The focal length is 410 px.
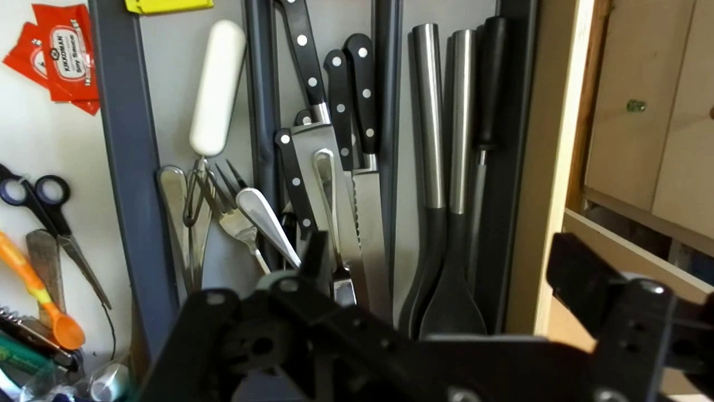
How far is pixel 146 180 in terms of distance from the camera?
1.190 ft

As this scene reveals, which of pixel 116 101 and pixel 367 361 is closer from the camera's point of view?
pixel 367 361

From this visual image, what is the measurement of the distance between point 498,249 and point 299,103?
0.228 metres

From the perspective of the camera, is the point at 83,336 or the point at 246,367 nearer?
the point at 246,367

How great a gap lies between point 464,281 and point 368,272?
0.095 m

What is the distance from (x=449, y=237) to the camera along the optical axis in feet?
1.264

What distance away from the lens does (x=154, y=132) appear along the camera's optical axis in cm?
36.2

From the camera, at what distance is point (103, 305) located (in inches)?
16.34

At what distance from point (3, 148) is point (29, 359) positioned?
8.27 inches

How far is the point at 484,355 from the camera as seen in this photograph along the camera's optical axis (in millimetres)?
91

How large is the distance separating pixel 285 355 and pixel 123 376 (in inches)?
14.64

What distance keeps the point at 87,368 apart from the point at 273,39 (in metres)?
0.392

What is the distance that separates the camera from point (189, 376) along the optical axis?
0.268 ft

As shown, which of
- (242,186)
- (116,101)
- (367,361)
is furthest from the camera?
(242,186)

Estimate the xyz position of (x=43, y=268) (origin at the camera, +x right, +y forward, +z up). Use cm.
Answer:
(-30.6, 39.8, -6.4)

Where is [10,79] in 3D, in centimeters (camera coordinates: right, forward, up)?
(-29.7, 34.9, 10.5)

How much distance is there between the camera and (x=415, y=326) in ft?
1.351

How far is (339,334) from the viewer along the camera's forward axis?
88 mm

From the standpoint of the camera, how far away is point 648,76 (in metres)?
0.891

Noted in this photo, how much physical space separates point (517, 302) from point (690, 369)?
10.55 inches

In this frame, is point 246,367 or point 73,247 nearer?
point 246,367

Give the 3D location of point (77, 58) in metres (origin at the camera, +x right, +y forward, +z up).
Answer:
(-0.237, 0.346, 0.121)

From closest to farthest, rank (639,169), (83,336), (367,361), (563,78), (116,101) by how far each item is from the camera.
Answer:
1. (367,361)
2. (563,78)
3. (116,101)
4. (83,336)
5. (639,169)
